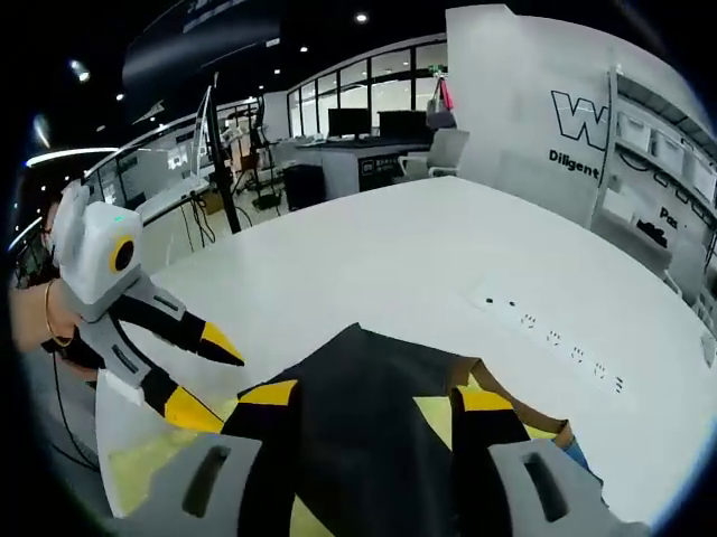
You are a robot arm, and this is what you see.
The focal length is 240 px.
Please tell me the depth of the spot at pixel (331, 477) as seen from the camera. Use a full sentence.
The estimated depth of the spot at pixel (331, 477) from the camera is 0.128 m.
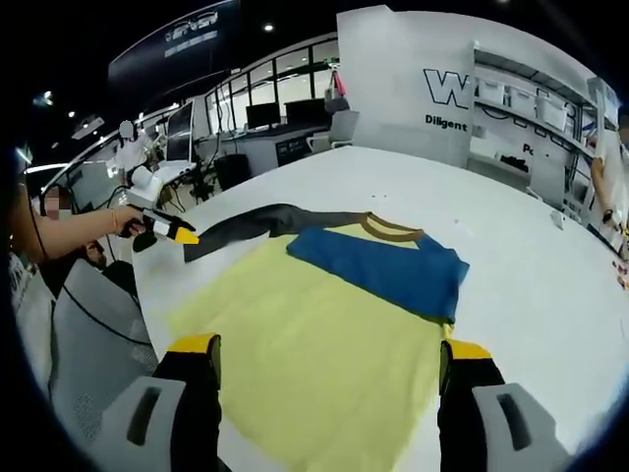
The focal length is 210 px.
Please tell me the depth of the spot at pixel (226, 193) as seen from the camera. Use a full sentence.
The estimated depth of the spot at pixel (226, 193) from the camera is 0.649 m.
